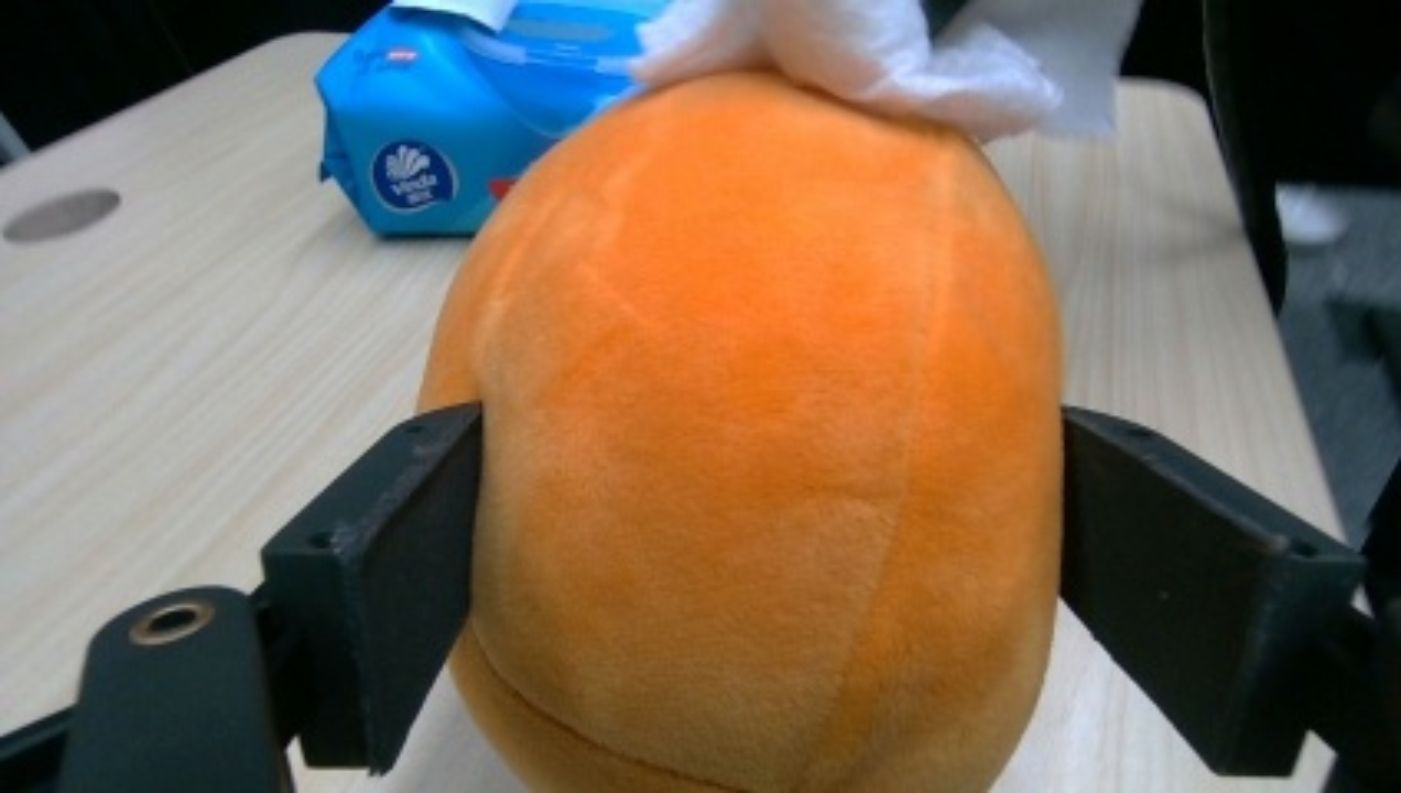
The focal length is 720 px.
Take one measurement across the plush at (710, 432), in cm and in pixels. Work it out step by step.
Actual span ≈ 6.5 cm
Opposite edges: (487, 432), (1059, 432)
Apparent span = 1059 - 487 = 572 px
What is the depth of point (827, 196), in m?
0.078
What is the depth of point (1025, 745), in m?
0.150
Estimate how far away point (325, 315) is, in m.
0.275
